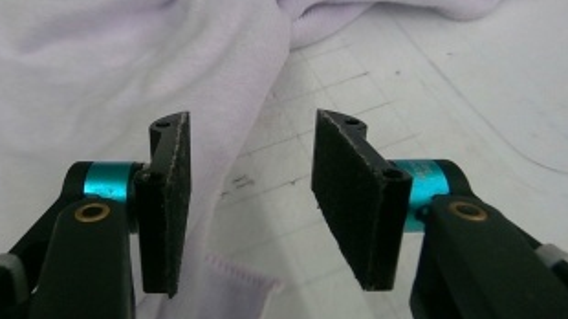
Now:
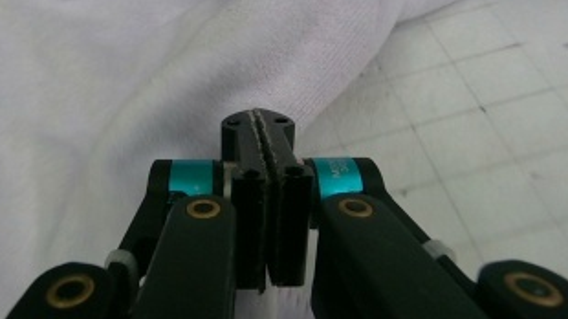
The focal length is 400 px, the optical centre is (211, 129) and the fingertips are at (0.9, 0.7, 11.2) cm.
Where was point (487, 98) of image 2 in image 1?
[347, 111]
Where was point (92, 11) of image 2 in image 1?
[50, 61]
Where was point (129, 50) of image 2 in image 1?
[83, 89]
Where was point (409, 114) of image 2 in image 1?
[295, 127]
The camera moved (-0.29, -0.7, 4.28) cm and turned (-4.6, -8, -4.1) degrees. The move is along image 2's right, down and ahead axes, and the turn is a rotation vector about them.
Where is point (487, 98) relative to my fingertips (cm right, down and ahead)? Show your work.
Same point in image 1: (347, 111)
Lens distortion: small
Corrected for the turn = (347, 111) rotated by (4.6, 8, 4.1) degrees = (416, 89)
Disparity in x = 416 - 487 = -71 px
Pixels from centre = 416 - 211 = 205 px
Depth = (focal length · move right - pixels from centre · move ahead) / disparity = (400 · (-0.29) - 205 · 4.28) / (-71) = (-116 - 877.4) / (-71) = -993.4 / (-71) = 14.0 cm
Right of the camera = (x - centre x) · depth / focal length = (487 - 211) · 14.0 / 400 = 9.7 cm
Down from the camera = (y - centre y) · depth / focal length = (98 - 129) · 14.0 / 400 = -1.1 cm
Offset = (right, down, depth) - fingertips = (9.7, -1.1, 14.0) - (0.9, 0.7, 11.2) = (8.8, -1.8, 2.8) cm
Between the fingers? no
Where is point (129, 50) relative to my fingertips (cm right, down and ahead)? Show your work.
Same point in image 1: (83, 89)
Lens distortion: small, but the parallax is too slight for a reliable depth
Depth by eye ≈ 17.2 cm
Right of the camera = (x - centre x) · depth / focal length = (129 - 211) · 17.2 / 400 = -3.5 cm
Down from the camera = (y - centre y) · depth / focal length = (50 - 129) · 17.2 / 400 = -3.4 cm
Offset = (right, down, depth) - fingertips = (-3.5, -3.4, 17.2) - (0.9, 0.7, 11.2) = (-4.4, -4.1, 6.0) cm
Between the fingers? no
